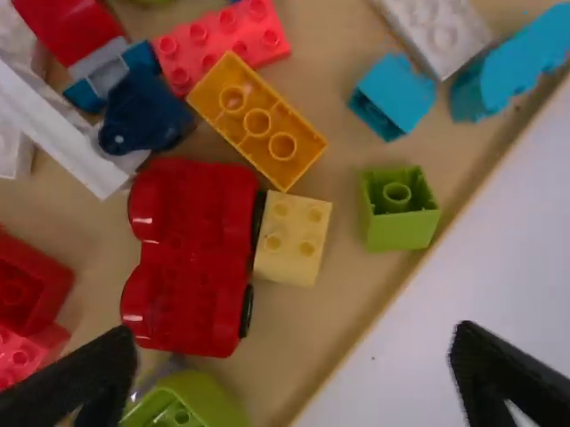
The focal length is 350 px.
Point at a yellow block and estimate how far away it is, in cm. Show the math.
Position in the image: (250, 115)
Endpoints: (207, 74), (307, 169)
Apparent size = sqrt((307 - 207)^2 + (169 - 74)^2) = 138 px
Real size: about 6.5 cm
Distance = focal length * real size / apparent size = 350 * 6.5 / 138 = 16.5 cm
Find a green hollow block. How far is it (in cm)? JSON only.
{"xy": [401, 213], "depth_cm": 15.9}
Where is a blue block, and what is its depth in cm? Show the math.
Position in the image: (393, 98)
Endpoints: (368, 74), (419, 120)
Apparent size = sqrt((419 - 368)^2 + (120 - 74)^2) = 69 px
Real size: about 3.2 cm
Distance = focal length * real size / apparent size = 350 * 3.2 / 69 = 16.2 cm
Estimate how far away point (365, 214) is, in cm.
17.3
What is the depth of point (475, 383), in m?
0.08
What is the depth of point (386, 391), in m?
0.20
